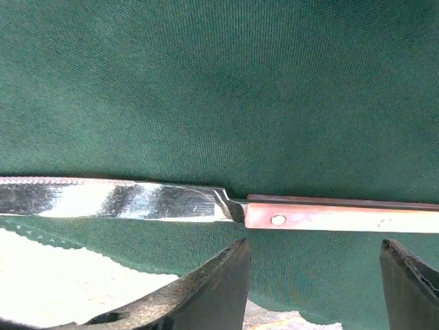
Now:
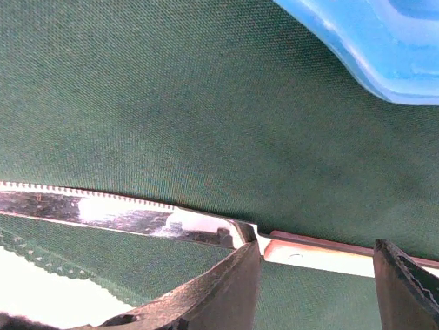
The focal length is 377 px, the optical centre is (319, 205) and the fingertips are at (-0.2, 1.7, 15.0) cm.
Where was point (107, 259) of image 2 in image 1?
[89, 232]
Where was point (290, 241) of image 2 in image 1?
[270, 202]
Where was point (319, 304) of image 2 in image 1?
[335, 255]
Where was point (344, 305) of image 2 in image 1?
[363, 255]
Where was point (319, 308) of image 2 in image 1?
[337, 259]
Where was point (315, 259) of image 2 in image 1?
[302, 219]
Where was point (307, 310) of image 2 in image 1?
[324, 262]
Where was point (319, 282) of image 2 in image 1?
[326, 234]
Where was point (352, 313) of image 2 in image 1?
[376, 262]
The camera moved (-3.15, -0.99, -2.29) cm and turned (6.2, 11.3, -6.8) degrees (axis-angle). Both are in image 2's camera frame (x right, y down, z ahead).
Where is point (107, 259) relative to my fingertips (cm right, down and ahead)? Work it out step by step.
In image 1: (89, 232)
Lens distortion: small
With the camera's turn undone = (89, 232) rotated by (-6.2, -11.3, 6.8) degrees = (-37, 244)
Parallax in x = -37 − 107 = -144 px
Pixels from centre = -37 − 319 = -356 px
Depth = (focal length × move right − pixels from centre × move ahead) / parallax = (377 × (-3.15) − (-356) × (-2.29)) / (-144) = (-1187.55 − 815.24) / (-144) = -2002.79 / (-144) = 13.9 cm
Right of the camera = (x − centre x) × depth / focal length = (107 − 319) × 13.9 / 377 = -7.8 cm
Down from the camera = (y − centre y) × depth / focal length = (259 − 205) × 13.9 / 377 = 2.0 cm
Offset = (right, down, depth) − fingertips = (-7.8, 2.0, 13.9) − (-0.2, 1.7, 15.0) = (-7.6, 0.3, -1.1) cm
Would the fingertips close on that exact spot? no
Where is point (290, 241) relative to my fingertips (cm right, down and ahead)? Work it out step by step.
In image 1: (270, 202)
Lens distortion: small
With the camera's turn undone = (270, 202) rotated by (-6.2, -11.3, 6.8) degrees = (189, 233)
Parallax in x = 189 − 290 = -101 px
Pixels from centre = 189 − 319 = -130 px
Depth = (focal length × move right − pixels from centre × move ahead) / parallax = (377 × (-3.15) − (-130) × (-2.29)) / (-101) = (-1187.55 − 297.7) / (-101) = -1485.25 / (-101) = 14.7 cm
Right of the camera = (x − centre x) × depth / focal length = (290 − 319) × 14.7 / 377 = -1.1 cm
Down from the camera = (y − centre y) × depth / focal length = (241 − 205) × 14.7 / 377 = 1.4 cm
Offset = (right, down, depth) − fingertips = (-1.1, 1.4, 14.7) − (-0.2, 1.7, 15.0) = (-0.9, -0.3, -0.3) cm
Would the fingertips close on that exact spot? yes
